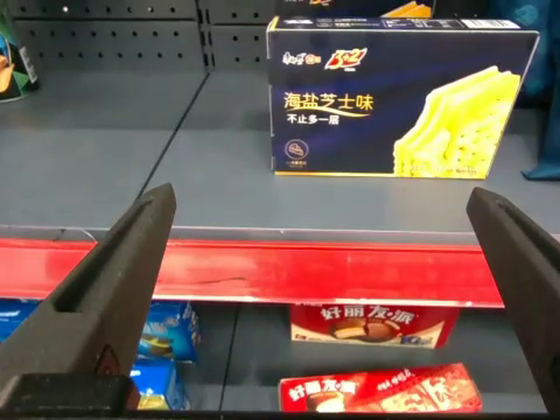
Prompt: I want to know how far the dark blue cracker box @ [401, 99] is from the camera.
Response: 0.247m.

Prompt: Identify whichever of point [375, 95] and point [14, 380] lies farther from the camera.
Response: Point [375, 95].

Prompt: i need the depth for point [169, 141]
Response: 0.340m.

